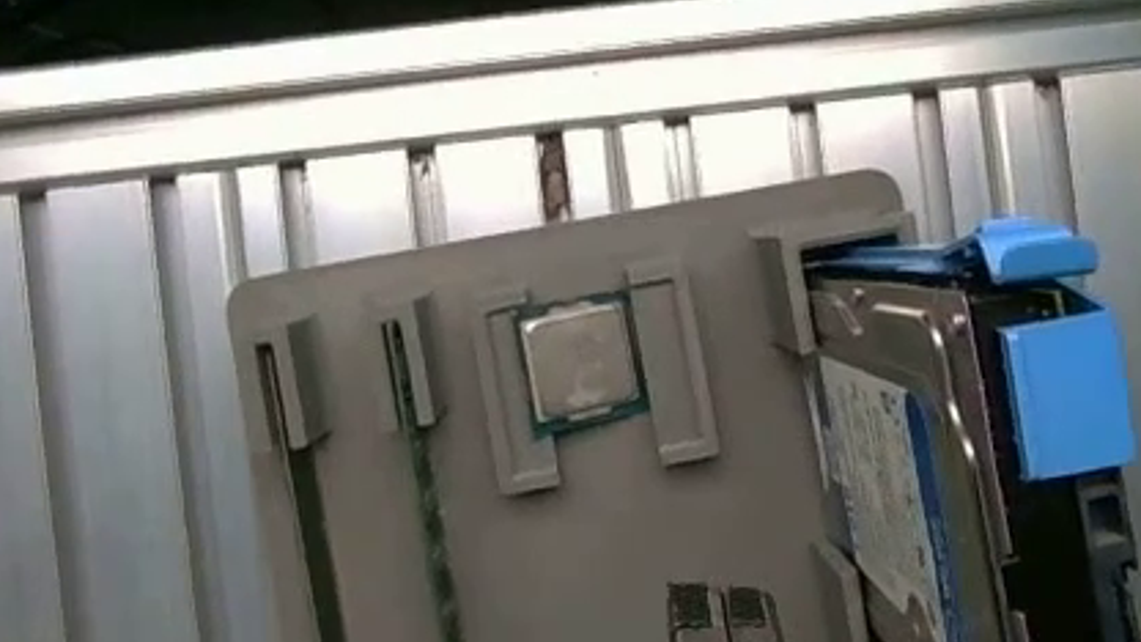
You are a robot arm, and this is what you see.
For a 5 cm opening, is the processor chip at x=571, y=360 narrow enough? yep
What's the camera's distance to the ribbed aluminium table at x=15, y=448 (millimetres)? 328
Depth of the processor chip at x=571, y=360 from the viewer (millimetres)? 320
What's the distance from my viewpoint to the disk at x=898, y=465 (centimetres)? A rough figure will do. 24
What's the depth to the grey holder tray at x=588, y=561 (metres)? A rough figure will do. 0.33
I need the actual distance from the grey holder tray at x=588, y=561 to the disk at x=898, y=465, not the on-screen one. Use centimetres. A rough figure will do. 13
